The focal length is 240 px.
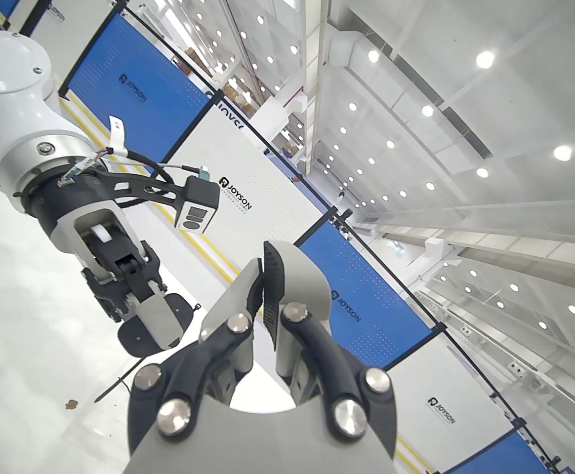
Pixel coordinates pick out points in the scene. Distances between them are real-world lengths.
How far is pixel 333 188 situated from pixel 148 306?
18.967 feet

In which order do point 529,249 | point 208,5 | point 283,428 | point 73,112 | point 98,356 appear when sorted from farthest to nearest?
point 208,5 > point 529,249 > point 73,112 > point 98,356 > point 283,428

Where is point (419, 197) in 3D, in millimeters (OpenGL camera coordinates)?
(2582, 781, -4821)

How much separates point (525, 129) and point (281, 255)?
11.439 feet

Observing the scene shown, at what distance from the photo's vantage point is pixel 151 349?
0.18 m

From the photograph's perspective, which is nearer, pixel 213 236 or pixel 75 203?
pixel 75 203

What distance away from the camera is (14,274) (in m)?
0.30

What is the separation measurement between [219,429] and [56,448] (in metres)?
0.32

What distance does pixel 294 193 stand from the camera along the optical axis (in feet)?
4.90

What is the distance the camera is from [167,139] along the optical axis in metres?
1.54

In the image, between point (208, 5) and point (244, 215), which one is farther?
point (208, 5)

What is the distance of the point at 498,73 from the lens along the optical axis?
7.253 ft

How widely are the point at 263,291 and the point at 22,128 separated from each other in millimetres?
209

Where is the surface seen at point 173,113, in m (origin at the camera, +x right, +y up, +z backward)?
(-0.741, 0.802, -1.502)

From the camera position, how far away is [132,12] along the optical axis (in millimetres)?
1367

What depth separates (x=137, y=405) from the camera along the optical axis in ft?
0.20

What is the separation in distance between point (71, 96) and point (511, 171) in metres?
4.32

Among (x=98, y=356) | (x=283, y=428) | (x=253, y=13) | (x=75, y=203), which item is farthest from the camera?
(x=253, y=13)

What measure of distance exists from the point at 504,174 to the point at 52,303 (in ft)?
13.43

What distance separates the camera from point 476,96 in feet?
8.30

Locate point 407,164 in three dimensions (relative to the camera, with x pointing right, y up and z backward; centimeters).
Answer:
(210.9, 129.1, -430.6)

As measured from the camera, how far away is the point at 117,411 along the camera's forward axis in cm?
28.6

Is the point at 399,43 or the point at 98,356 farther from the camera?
the point at 399,43
